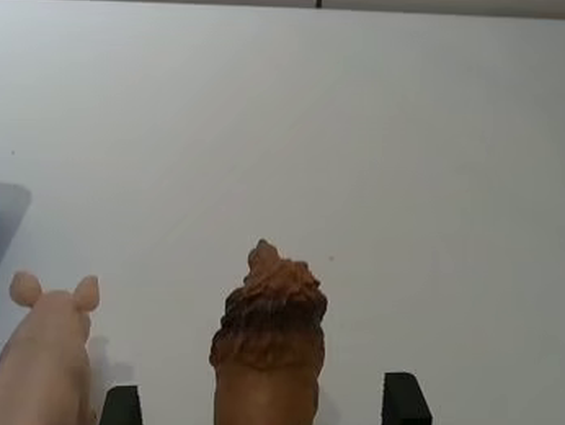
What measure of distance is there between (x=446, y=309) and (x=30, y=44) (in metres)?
0.344

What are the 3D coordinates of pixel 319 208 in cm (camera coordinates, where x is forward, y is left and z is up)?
(32.8, -1.8, 0.2)

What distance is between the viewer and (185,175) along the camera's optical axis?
34.4cm

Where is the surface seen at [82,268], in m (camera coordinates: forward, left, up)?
(0.287, 0.091, -0.026)

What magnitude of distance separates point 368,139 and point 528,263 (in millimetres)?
118

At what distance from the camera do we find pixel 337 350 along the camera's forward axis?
0.849 ft

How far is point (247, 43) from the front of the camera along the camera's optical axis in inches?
18.22

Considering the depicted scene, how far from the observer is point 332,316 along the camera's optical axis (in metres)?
0.273

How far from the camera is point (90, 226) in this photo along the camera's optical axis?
309mm

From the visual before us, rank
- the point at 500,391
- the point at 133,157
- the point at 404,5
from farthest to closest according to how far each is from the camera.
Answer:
1. the point at 404,5
2. the point at 133,157
3. the point at 500,391

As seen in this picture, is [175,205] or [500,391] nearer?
[500,391]

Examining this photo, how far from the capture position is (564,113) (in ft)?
1.334

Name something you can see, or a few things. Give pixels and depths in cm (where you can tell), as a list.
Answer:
- brown furry upright doll [273, 317]
- plain white table [508, 170]: 35.9 cm

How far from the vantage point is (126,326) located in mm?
263

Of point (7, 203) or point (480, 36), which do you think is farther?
point (480, 36)

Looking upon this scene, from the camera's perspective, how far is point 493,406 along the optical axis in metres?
0.242

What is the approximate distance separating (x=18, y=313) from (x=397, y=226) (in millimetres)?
180

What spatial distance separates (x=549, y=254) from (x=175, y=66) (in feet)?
0.862
